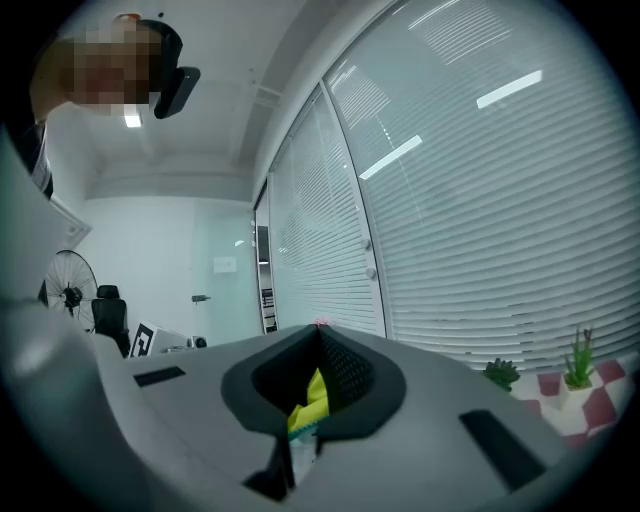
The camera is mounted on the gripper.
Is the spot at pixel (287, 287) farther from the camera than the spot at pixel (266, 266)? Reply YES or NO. NO
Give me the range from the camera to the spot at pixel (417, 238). about 0.37m
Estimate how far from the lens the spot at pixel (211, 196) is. about 1.90m
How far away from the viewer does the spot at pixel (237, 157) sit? about 2.14m
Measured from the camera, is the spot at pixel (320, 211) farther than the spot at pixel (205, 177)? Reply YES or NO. NO
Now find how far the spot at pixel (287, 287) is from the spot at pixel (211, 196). about 1.97m
